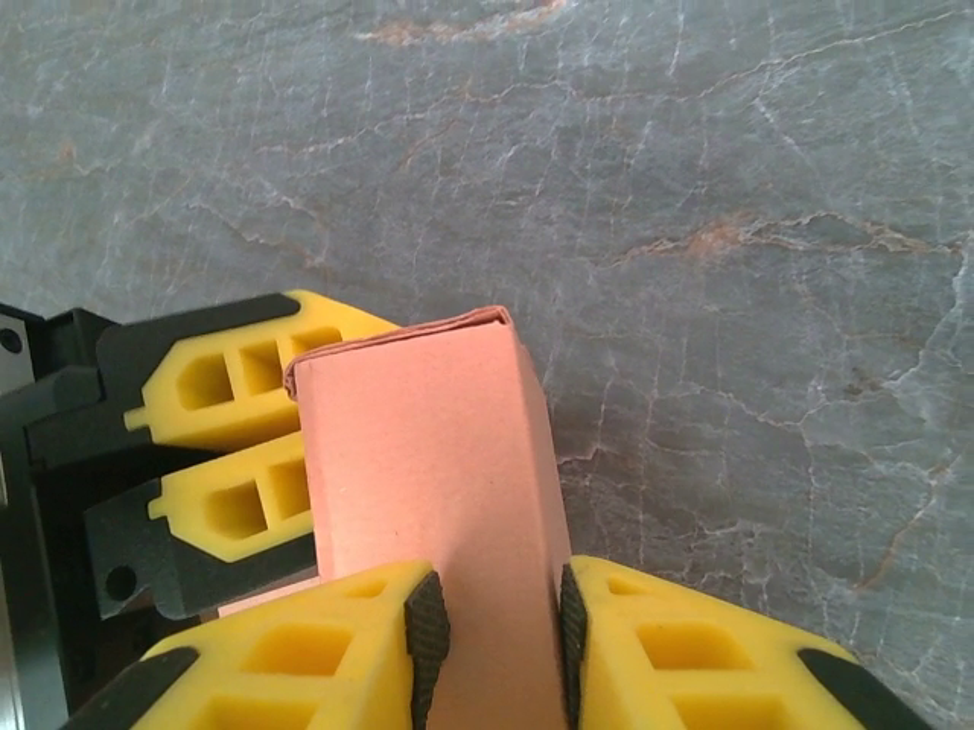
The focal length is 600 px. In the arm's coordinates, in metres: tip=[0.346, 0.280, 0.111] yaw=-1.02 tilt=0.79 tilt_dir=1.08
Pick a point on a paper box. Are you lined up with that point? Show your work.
Paper box: at (431, 452)
Spot straight below the gripper: (495, 583)
Error right in the picture ≈ -0.009 m
Error up in the picture ≈ 0.020 m
Picture right, in the arm's axes = (cos(yaw), sin(yaw)) = (cos(-1.02), sin(-1.02)) = (0.523, -0.852)
Picture up, in the arm's axes = (-sin(yaw), cos(yaw)) = (0.852, 0.523)
Move = error right · picture right + error up · picture up = -0.009 · (0.523, -0.852) + 0.020 · (0.852, 0.523) = (0.012, 0.018) m
Target = tip + move = (0.346, 0.280) + (0.012, 0.018) = (0.358, 0.298) m
Distance to move = √(0.012² + 0.018²) = 0.022 m
Lined up (within 0.02 m)? 0.022 ≥ 0.02, so no
